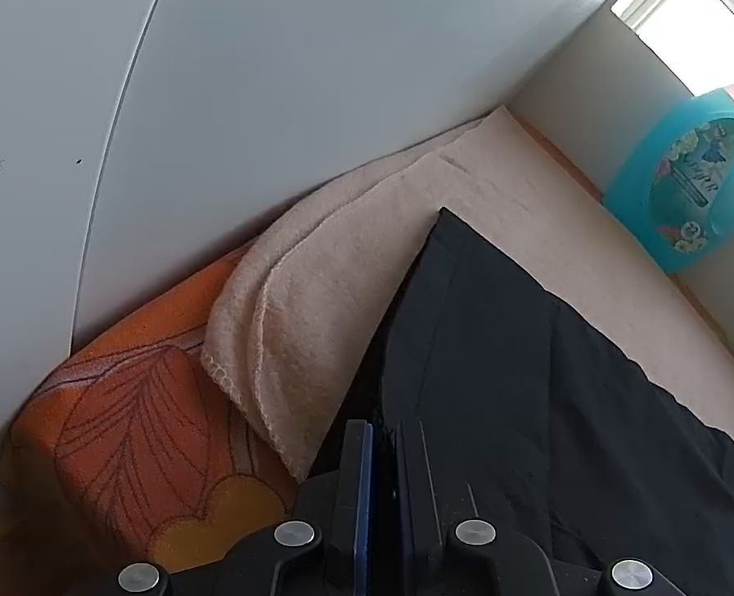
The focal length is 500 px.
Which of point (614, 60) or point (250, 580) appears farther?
point (614, 60)

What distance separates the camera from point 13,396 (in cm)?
10.3

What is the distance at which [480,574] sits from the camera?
0.228 feet

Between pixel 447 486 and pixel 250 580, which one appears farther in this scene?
pixel 447 486

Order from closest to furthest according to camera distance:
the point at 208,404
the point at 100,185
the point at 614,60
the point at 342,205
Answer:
1. the point at 100,185
2. the point at 208,404
3. the point at 342,205
4. the point at 614,60

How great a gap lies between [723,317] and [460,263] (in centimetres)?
56.7

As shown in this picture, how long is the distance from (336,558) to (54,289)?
3.17 inches

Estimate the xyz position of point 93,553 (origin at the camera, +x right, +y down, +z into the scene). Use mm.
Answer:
(-75, 69, 108)

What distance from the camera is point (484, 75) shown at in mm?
343

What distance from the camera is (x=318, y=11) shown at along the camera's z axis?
0.109m

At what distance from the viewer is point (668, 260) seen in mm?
534

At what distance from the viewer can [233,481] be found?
129 mm

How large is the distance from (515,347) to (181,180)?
17.7 cm

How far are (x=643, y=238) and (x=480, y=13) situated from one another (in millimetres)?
430

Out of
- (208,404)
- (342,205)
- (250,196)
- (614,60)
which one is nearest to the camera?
(208,404)

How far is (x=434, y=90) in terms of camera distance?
0.270 metres

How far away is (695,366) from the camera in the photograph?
408 mm

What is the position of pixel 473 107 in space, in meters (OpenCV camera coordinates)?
(0.092, -0.168, 0.412)

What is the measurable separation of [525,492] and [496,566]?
0.422 ft

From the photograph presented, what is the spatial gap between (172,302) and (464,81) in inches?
9.69

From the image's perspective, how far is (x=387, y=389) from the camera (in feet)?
0.565

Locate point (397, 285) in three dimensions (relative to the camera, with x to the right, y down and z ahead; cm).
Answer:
(1.3, -0.5, 22.1)

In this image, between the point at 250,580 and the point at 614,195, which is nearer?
the point at 250,580
